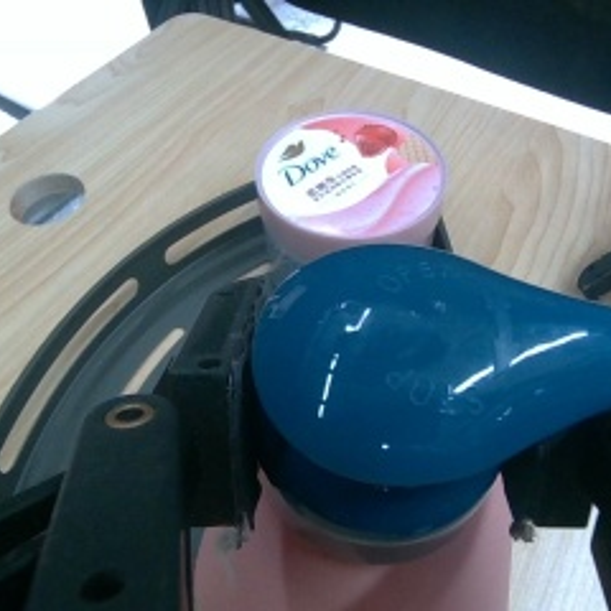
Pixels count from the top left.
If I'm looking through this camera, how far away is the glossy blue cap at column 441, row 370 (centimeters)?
7.4 cm.
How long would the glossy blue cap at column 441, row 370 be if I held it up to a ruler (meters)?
0.049 m.
